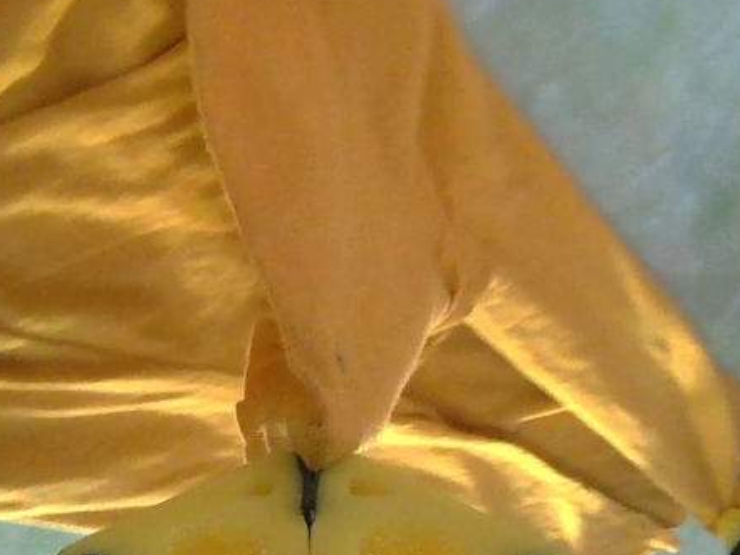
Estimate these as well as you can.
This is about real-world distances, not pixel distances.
the spot at pixel (457,321)–the spot at pixel (469,445) distance: 0.089 meters
estimated depth of the spot at pixel (59,445): 0.225 meters
the spot at pixel (537,418) depth (from camera): 0.385 meters
nearest pick (the spot at pixel (364,487), the spot at pixel (469,445)): the spot at pixel (364,487)
